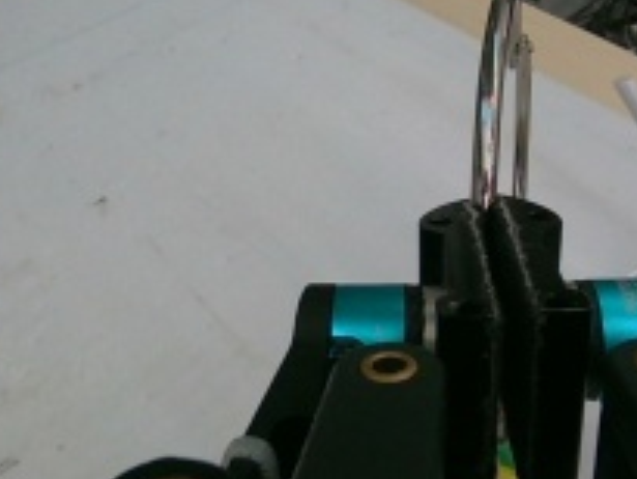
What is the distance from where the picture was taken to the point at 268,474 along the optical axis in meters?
0.067

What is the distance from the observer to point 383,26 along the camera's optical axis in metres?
0.461

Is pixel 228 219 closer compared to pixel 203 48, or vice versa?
pixel 228 219

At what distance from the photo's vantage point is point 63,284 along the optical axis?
13.60 inches

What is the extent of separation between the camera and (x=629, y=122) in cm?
36.4

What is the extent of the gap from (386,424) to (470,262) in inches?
1.43

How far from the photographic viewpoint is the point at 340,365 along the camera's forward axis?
0.071 metres

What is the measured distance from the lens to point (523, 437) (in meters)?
0.082

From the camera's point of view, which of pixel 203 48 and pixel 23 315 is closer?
pixel 23 315

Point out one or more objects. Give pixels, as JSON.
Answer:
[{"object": "key ring", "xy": [492, 94]}]

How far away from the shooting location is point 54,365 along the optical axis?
1.035 ft

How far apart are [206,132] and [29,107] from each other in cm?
12.3

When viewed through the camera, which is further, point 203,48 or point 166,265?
point 203,48

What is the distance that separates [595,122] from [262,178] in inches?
7.50

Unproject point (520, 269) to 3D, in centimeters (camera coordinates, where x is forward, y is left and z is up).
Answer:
(8.7, -2.7, -0.4)

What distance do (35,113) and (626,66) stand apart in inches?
14.80

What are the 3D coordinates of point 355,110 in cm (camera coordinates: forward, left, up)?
(40.6, -2.4, 7.7)

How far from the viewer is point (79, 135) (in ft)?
1.392
